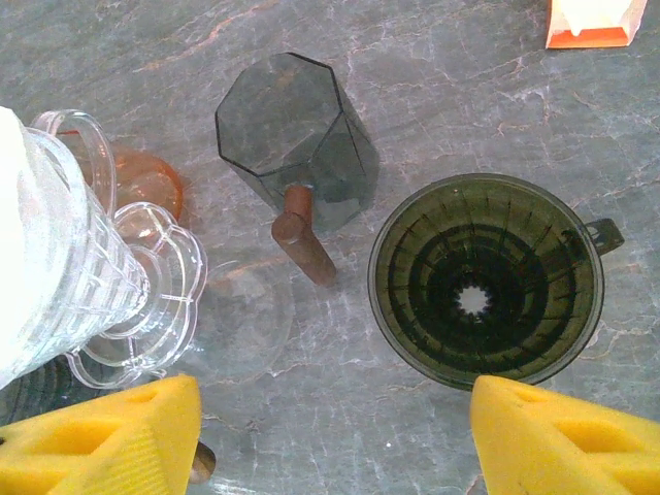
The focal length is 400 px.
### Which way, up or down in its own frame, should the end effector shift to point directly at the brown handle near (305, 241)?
Down.

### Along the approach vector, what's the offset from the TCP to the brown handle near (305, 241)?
0.132 metres.

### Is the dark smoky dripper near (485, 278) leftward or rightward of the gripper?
Right.

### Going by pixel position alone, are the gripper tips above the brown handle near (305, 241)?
No.

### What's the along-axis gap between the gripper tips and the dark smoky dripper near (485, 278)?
0.160 metres.

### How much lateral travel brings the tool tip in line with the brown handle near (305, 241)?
Left 0.016 metres.

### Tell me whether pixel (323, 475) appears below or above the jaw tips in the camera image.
Below.

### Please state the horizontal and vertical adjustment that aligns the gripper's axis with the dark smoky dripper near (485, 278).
Right 0.099 metres, down 0.064 metres.

